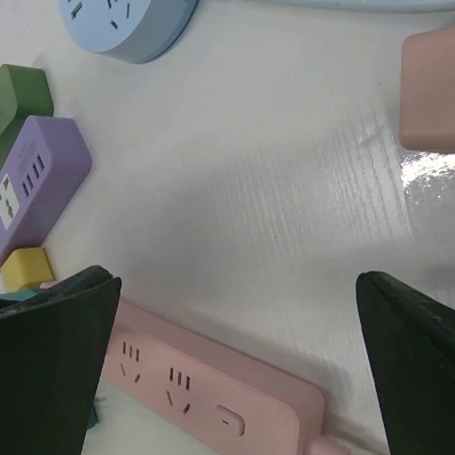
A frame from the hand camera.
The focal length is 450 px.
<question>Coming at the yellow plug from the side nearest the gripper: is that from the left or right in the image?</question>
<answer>Right.</answer>
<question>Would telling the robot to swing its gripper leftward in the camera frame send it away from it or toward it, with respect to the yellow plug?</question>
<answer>Toward it.</answer>
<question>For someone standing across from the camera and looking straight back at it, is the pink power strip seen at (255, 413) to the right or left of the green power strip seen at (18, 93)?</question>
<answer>Left.</answer>
